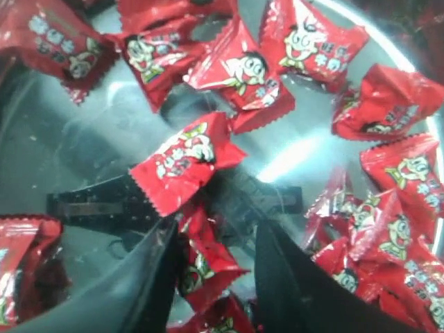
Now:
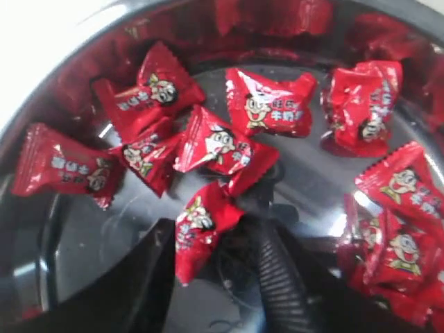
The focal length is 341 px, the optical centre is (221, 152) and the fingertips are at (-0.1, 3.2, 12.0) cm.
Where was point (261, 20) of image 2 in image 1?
out of view
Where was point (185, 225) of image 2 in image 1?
[180, 150]
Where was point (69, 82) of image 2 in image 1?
out of view
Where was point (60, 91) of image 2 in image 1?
out of view
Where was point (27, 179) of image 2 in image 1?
out of view
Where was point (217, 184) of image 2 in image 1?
[225, 115]
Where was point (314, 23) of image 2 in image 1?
out of view
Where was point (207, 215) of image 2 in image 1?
[209, 146]
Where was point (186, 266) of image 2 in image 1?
[169, 195]
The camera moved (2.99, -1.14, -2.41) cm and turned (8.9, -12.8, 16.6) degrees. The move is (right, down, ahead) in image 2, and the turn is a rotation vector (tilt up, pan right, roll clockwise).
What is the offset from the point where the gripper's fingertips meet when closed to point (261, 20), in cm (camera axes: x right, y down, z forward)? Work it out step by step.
In image 1: out of view, so can't triangulate
Estimated depth: about 13.7 cm
Right of the camera = (x - centre x) * depth / focal length = (261 - 221) * 13.7 / 341 = 1.6 cm
Down from the camera = (y - centre y) * depth / focal length = (20 - 152) * 13.7 / 341 = -5.3 cm
From the fingertips = (right, down, depth) - fingertips = (1.6, -5.3, 13.7) - (-0.1, 3.2, 12.0) = (1.7, -8.5, 1.7) cm
Between the fingers? no
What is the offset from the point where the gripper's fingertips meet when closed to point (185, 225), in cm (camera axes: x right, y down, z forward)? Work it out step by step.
In image 1: (180, 150)
Lens distortion: small
Corrected for the turn = (180, 150) rotated by (-8.9, 12.8, -16.6) degrees = (264, 204)
Shift in x = 264 - 185 = 79 px
Pixels from centre = 264 - 221 = 43 px
Depth = (focal length * move right - pixels from centre * move ahead) / shift = (341 * 2.99 - 43 * (-2.41)) / 79 = (1019.59 - (-103.63)) / 79 = 1123.22 / 79 = 14.2 cm
Right of the camera = (x - centre x) * depth / focal length = (185 - 221) * 14.2 / 341 = -1.5 cm
Down from the camera = (y - centre y) * depth / focal length = (225 - 152) * 14.2 / 341 = 3.0 cm
From the fingertips = (right, down, depth) - fingertips = (-1.5, 3.0, 14.2) - (-0.1, 3.2, 12.0) = (-1.4, -0.2, 2.2) cm
Between the fingers? no
